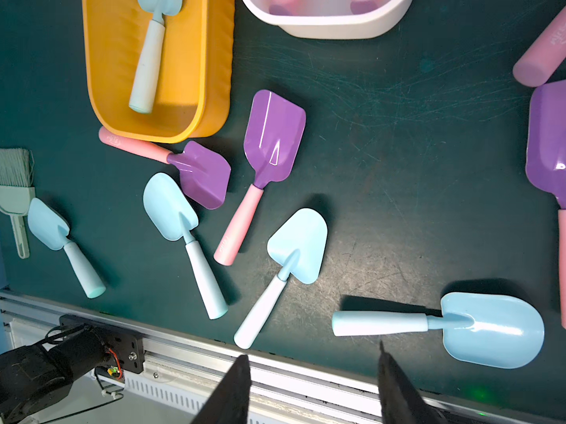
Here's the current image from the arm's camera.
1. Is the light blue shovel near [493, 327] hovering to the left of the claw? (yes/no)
No.
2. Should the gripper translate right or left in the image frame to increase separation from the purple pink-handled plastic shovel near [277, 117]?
Right.
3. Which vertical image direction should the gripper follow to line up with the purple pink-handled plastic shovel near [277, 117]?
Up.
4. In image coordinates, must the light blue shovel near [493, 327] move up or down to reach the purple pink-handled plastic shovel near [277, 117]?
Up.
